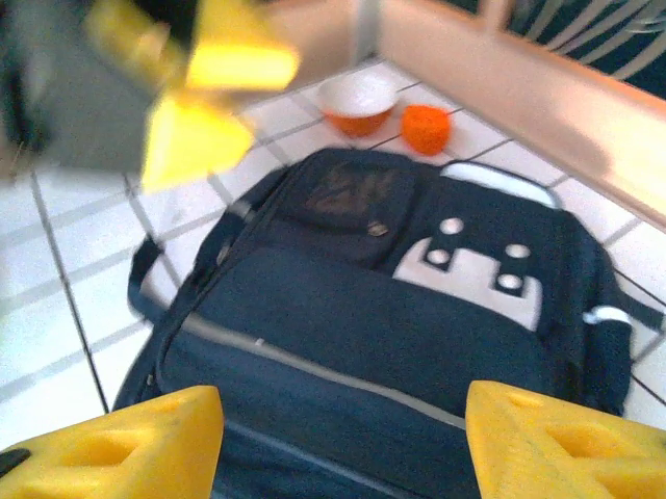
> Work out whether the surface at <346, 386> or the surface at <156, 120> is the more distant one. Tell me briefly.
That's the surface at <346, 386>.
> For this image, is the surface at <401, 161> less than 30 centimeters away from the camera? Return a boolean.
false
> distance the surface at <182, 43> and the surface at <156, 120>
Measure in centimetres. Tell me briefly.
Best guess: 10.4 centimeters.
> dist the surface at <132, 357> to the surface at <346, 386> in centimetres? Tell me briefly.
~24.5 centimeters
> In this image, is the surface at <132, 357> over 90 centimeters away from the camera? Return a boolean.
false
